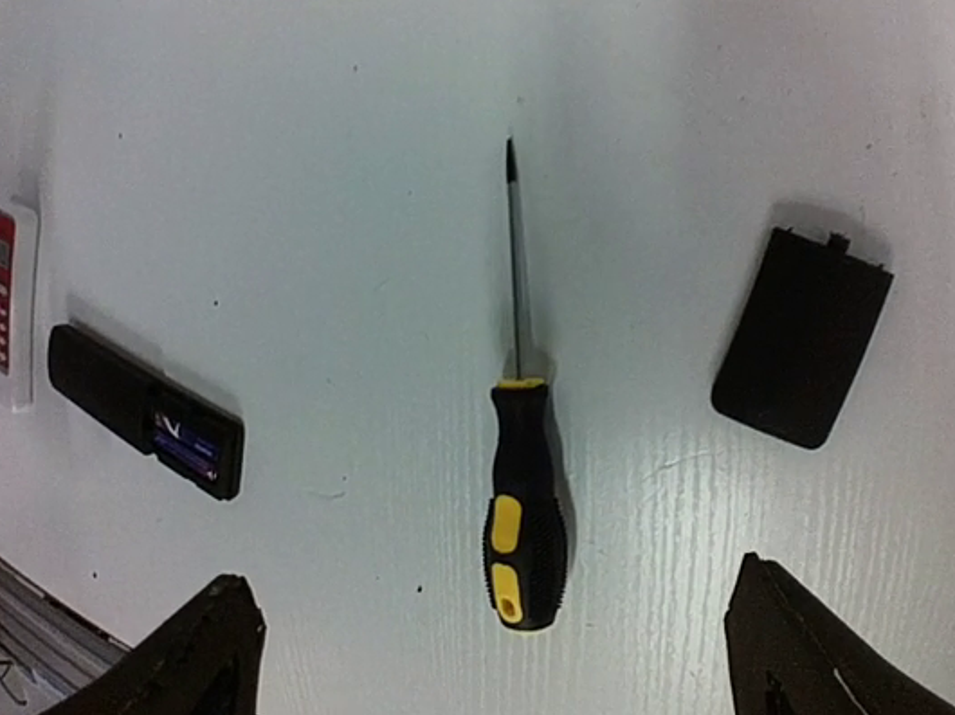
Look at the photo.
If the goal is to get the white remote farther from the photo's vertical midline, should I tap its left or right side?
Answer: right
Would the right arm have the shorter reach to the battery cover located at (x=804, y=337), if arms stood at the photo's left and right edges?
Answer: yes
